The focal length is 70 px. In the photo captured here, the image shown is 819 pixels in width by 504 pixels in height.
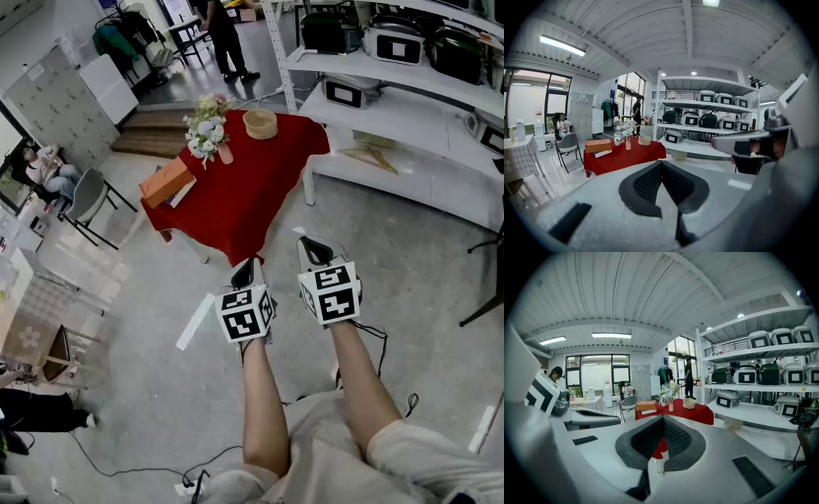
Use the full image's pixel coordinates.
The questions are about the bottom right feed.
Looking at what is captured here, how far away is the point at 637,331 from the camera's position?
2363 millimetres

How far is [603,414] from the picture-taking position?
13.6 cm

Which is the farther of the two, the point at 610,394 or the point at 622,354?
the point at 622,354

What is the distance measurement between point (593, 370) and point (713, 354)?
15.551 feet

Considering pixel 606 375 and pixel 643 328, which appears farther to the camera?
pixel 606 375

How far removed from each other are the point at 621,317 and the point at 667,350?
3564 millimetres

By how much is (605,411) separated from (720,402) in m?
3.629

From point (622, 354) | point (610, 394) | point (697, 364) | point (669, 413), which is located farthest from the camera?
point (697, 364)

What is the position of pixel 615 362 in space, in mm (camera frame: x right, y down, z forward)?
(-2471, -872, 3450)

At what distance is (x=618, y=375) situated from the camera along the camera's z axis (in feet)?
11.609

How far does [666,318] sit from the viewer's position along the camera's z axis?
1843 millimetres

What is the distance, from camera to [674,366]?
17.437ft

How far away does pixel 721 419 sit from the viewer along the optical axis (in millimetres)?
1250

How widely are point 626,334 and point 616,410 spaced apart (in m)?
2.794

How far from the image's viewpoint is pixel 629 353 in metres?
3.642

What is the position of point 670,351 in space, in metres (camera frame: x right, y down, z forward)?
(0.633, -1.989, 5.263)

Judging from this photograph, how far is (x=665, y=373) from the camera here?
4.243 m
